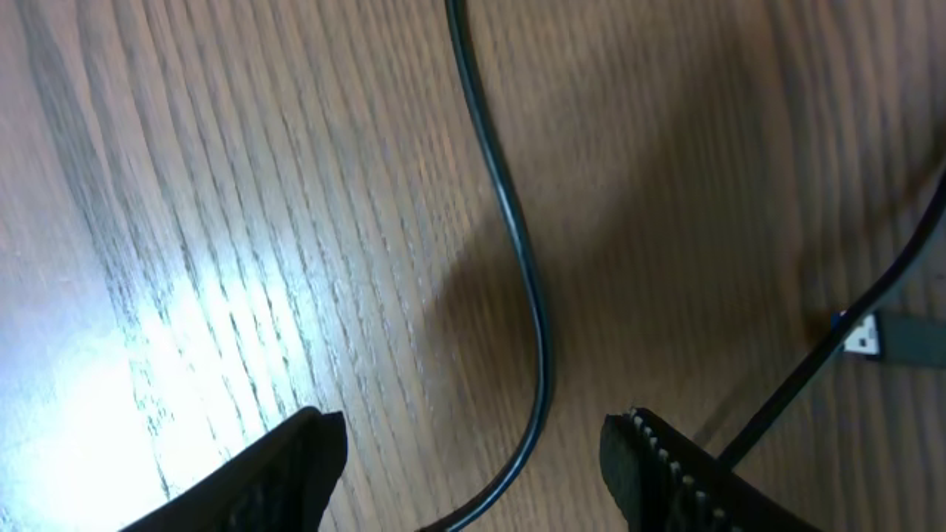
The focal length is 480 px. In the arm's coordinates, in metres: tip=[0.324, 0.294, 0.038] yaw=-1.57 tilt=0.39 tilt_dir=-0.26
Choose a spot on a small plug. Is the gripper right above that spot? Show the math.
Small plug: pixel (866, 339)
Going straight down, the gripper lands at: (456, 367)
Gap right in the picture ~ 0.128 m
Gap up in the picture ~ 0.008 m
Picture right, in the arm's axes = (cos(yaw), sin(yaw)) = (cos(-1.57), sin(-1.57)) = (0.001, -1.000)
Picture up, in the arm's axes = (-sin(yaw), cos(yaw)) = (1.000, 0.001)
Move = gap right * picture right + gap up * picture up = 0.128 * (0.001, -1.000) + 0.008 * (1.000, 0.001) = (0.008, -0.128) m
Target = tip + move = (0.324, 0.294) + (0.008, -0.128) = (0.332, 0.166) m
Distance to move = sqrt(0.008**2 + (-0.128)**2) = 0.128 m
Lined up (within 0.02 m)? 0.128 >= 0.02, so no
